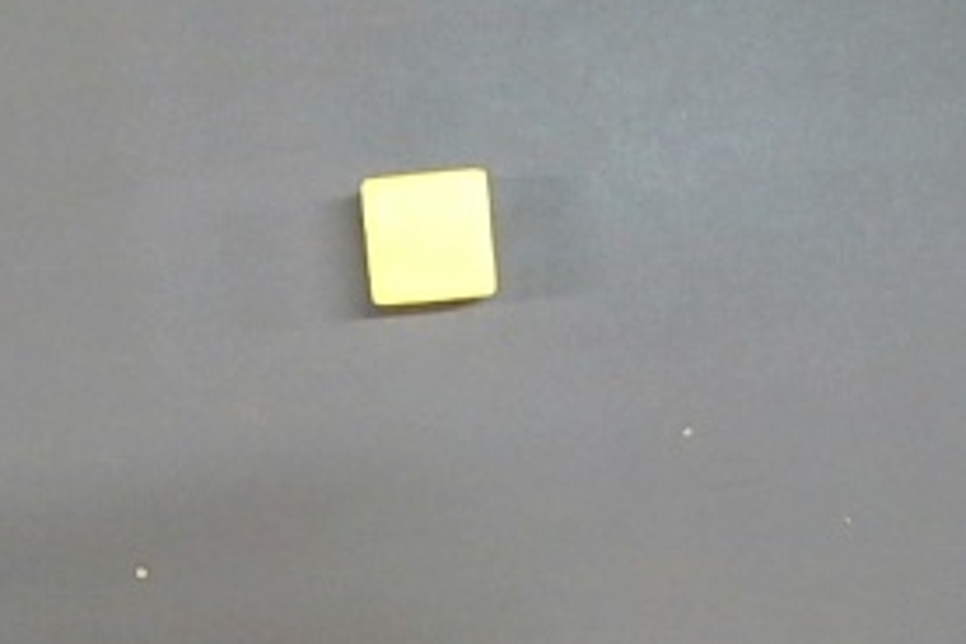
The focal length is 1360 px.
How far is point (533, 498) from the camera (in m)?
0.589
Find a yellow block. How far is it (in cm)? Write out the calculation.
Pixel: (432, 215)
Edge pixels: (423, 172), (435, 301)
Apparent size = √((435 − 423)² + (301 − 172)²) = 130 px
Actual size ≈ 4.9 cm
Distance from the camera = focal length × actual size / apparent size = 1360 × 4.9 / 130 = 51.3 cm
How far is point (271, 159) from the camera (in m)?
0.567
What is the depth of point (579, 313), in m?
0.576
